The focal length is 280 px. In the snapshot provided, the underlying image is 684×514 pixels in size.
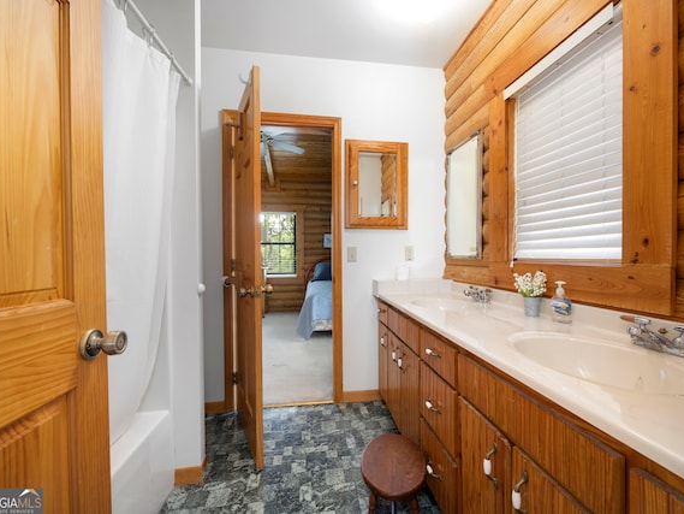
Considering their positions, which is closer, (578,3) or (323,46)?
(578,3)

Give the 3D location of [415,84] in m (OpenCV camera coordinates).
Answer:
(0.60, -1.40, 2.27)

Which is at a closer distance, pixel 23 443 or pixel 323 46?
pixel 23 443

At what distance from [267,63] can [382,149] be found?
1084 mm

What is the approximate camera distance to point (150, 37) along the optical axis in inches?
48.0

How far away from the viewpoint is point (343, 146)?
221cm

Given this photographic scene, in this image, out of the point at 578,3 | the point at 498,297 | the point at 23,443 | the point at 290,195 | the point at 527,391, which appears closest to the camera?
the point at 23,443

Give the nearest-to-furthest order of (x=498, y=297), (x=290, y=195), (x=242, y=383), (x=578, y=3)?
(x=578, y=3) → (x=498, y=297) → (x=242, y=383) → (x=290, y=195)

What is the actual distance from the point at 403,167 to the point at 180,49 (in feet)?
5.14

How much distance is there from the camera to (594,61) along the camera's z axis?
3.72 feet

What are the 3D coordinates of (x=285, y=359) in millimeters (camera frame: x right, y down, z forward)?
(-627, 1154, 3196)

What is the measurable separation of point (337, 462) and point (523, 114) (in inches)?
86.5

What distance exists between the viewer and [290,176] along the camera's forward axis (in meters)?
5.74

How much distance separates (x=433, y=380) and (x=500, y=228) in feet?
3.18

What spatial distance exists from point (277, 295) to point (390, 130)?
433 cm

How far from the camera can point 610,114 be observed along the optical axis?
3.50ft

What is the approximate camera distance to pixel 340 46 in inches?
81.5

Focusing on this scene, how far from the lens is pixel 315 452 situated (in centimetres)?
167

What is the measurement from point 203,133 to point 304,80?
2.83 ft

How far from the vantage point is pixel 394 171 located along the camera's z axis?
227cm

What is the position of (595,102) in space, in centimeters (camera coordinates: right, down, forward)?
(105, -64, 113)

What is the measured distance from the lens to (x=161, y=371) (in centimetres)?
137

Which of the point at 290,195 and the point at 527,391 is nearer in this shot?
the point at 527,391
